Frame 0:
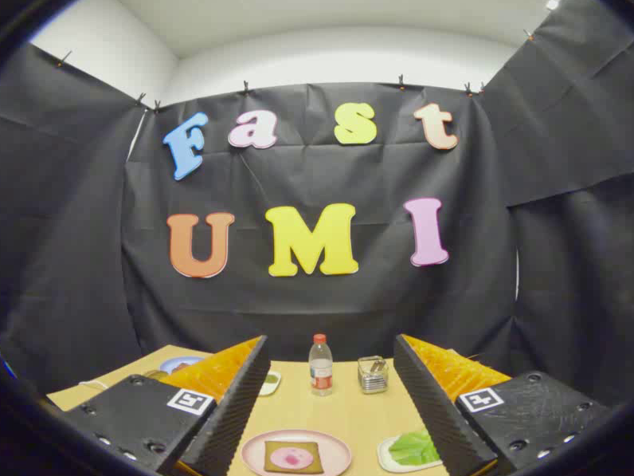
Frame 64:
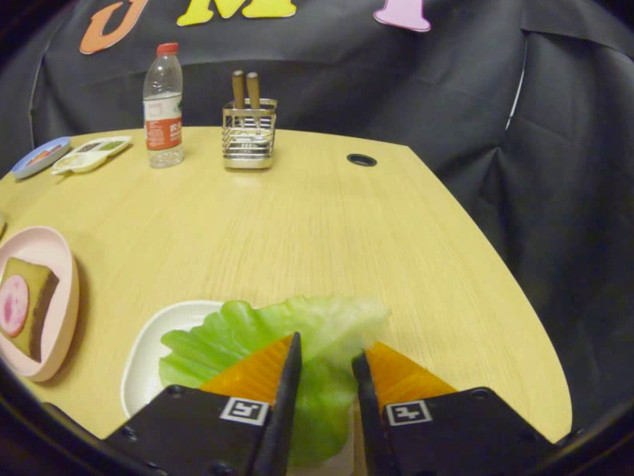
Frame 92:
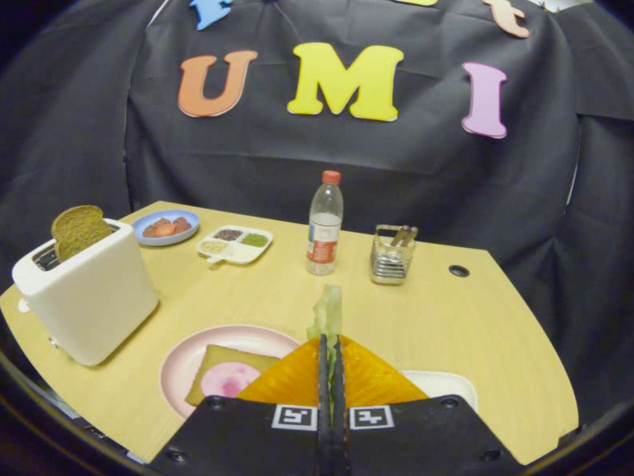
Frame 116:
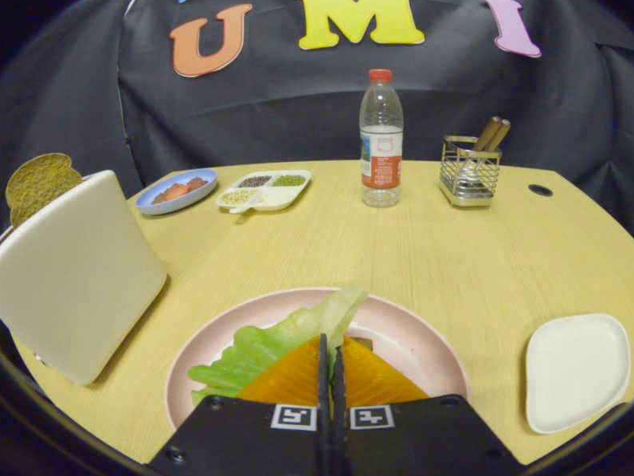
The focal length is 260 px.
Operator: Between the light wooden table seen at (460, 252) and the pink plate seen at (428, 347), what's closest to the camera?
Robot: pink plate
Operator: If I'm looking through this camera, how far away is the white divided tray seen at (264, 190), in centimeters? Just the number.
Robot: 46.3
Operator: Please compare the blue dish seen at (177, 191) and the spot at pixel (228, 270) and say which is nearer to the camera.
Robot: spot at pixel (228, 270)
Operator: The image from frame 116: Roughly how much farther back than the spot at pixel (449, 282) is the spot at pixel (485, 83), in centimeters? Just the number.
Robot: 22.3
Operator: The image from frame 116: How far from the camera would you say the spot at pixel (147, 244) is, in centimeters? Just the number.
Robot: 23.9
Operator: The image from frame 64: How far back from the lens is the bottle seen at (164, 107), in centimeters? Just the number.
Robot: 28.2
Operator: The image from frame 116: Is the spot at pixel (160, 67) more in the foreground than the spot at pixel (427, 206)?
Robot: No
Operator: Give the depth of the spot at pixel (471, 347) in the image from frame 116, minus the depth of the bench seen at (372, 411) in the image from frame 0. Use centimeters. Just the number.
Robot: -33.2
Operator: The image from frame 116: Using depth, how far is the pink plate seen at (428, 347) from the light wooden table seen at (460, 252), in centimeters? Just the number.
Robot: 16.8
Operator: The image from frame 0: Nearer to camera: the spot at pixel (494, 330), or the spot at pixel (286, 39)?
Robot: spot at pixel (494, 330)
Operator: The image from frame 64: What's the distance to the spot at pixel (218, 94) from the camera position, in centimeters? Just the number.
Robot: 55.7
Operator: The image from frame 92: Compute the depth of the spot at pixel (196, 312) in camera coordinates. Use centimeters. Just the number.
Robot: 38.7
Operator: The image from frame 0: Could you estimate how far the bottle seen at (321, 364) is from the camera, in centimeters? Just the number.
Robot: 58.9
